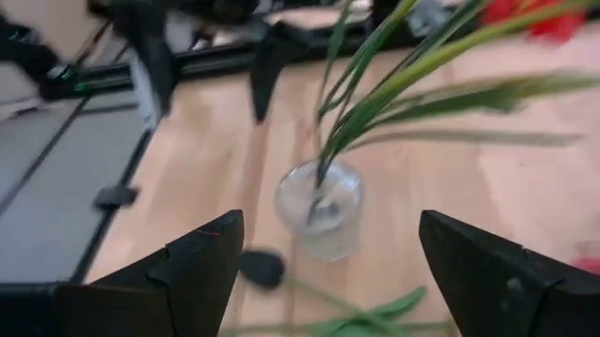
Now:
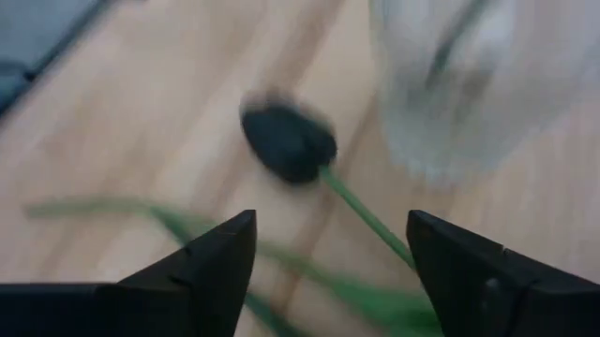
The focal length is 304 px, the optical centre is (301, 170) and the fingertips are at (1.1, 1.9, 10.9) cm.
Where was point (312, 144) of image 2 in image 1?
[274, 267]
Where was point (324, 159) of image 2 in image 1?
[282, 271]
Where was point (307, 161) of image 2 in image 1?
[274, 274]
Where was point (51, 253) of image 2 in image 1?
out of view
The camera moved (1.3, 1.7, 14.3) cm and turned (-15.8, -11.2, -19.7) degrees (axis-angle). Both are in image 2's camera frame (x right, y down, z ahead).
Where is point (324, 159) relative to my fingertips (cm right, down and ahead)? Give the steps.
In image 1: (282, 271)
Lens distortion: small
Corrected for the turn = (282, 271) rotated by (15.8, 11.2, 19.7) degrees = (323, 183)
Disparity in y = 183 - 159 = 24 px
Pixels from centre = 183 - 170 = 13 px
Depth = (focal length × move down - pixels from centre × move ahead) / disparity = (304 × 1.7 - 13 × 14.3) / 24 = (516.8 - 185.9) / 24 = 330.9 / 24 = 13.8 cm
Right of the camera = (x - centre x) × depth / focal length = (324 - 301) × 13.8 / 304 = 1.0 cm
Down from the camera = (y - centre y) × depth / focal length = (159 - 170) × 13.8 / 304 = -0.5 cm
Offset = (right, down, depth) - fingertips = (1.0, -0.5, 13.8) - (1.1, 1.9, 10.9) = (-0.1, -2.4, 2.9) cm
Between the fingers? no
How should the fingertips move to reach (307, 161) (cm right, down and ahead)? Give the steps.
In image 1: (274, 274)
Lens distortion: small, but the shift is too small to rely on once the turn is undone
Estimated depth ≈ 13.8 cm
Right of the camera = (x - centre x) × depth / focal length = (307 - 301) × 13.8 / 304 = 0.3 cm
Down from the camera = (y - centre y) × depth / focal length = (161 - 170) × 13.8 / 304 = -0.4 cm
Offset = (right, down, depth) - fingertips = (0.3, -0.4, 13.8) - (1.1, 1.9, 10.9) = (-0.8, -2.3, 2.9) cm
Between the fingers? no
